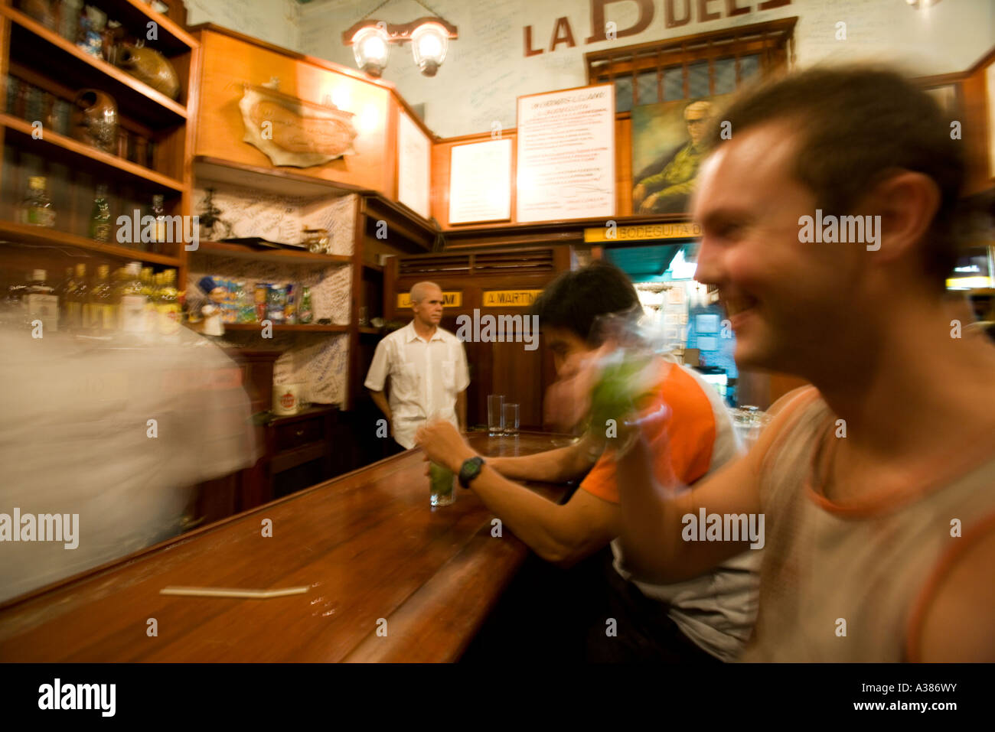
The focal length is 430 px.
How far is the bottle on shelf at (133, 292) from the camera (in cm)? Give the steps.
Endpoints: (136, 261), (132, 331)
True span: about 34.7 cm
Span in pixels = sqrt((136 - 132)^2 + (331 - 261)^2) = 70 px
Distance = focal length * true span / span in pixels = 430 * 34.7 / 70 = 213.2 cm
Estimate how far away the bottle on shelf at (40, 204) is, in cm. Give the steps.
Endpoints: (38, 175), (38, 226)
True span: about 24.2 cm
Span in pixels = 226 - 175 = 51 px
Distance = focal length * true span / span in pixels = 430 * 24.2 / 51 = 204.0 cm
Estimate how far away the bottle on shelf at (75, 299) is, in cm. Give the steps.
Endpoints: (80, 262), (70, 328)
True span: about 32.2 cm
Span in pixels = sqrt((80 - 70)^2 + (328 - 262)^2) = 67 px
Distance = focal length * true span / span in pixels = 430 * 32.2 / 67 = 206.7 cm
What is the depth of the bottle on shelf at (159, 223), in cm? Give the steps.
Endpoints: (158, 194), (158, 243)
True span: about 30.0 cm
Span in pixels = 243 - 194 = 49 px
Distance = focal length * true span / span in pixels = 430 * 30.0 / 49 = 263.3 cm
